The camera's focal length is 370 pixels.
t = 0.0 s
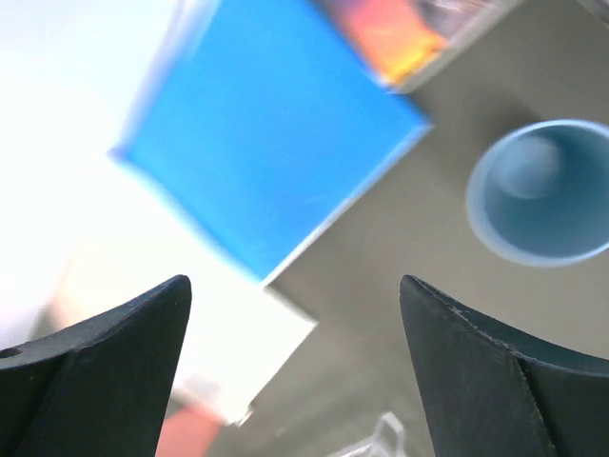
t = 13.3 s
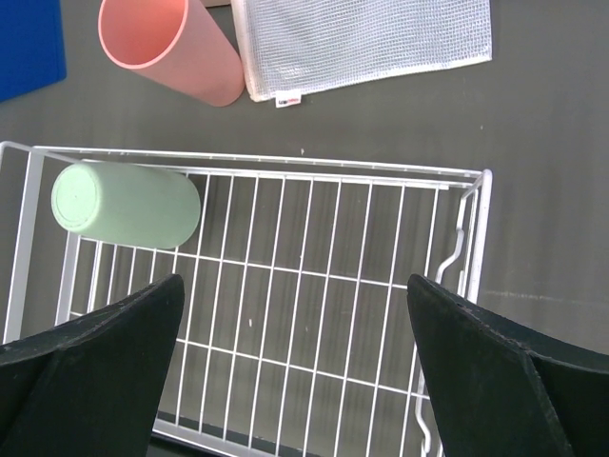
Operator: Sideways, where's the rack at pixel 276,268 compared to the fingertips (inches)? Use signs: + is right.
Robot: -1.0
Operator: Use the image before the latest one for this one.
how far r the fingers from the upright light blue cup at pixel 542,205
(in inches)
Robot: 8.7
